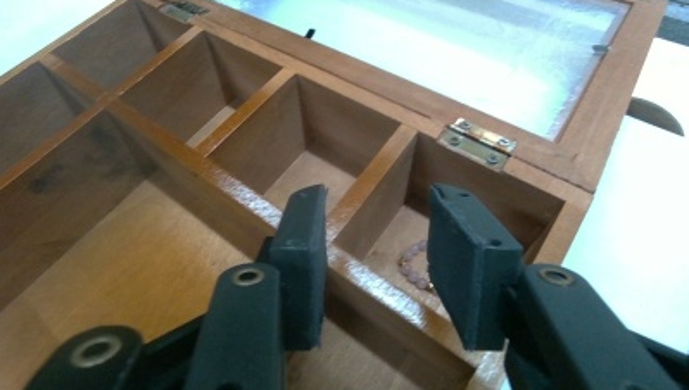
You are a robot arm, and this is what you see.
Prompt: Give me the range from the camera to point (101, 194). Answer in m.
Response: 0.190

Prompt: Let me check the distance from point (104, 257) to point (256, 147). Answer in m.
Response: 0.096

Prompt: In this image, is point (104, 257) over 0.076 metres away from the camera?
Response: Yes

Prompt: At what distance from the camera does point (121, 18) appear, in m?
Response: 0.218

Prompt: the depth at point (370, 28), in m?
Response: 0.258

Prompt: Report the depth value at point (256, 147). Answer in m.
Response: 0.172

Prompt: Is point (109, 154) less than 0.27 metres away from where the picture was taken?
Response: Yes

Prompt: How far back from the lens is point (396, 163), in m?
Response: 0.143

